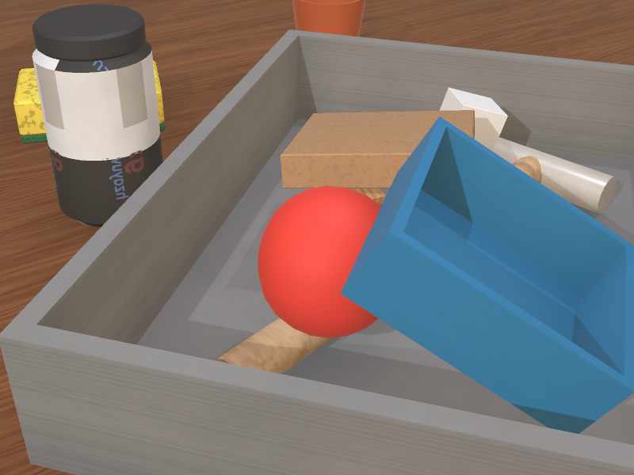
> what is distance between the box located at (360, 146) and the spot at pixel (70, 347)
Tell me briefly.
It's about 205 mm.
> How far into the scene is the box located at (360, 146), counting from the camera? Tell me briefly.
The camera is 462 mm from the box located at (360, 146).
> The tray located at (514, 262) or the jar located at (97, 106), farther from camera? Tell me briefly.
The jar.
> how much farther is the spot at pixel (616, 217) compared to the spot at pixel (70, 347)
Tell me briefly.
My estimate is 230 mm.
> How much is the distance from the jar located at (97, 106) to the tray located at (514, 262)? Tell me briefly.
That's roughly 262 mm.
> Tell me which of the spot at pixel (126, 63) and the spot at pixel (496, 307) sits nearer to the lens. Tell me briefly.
It's the spot at pixel (496, 307).
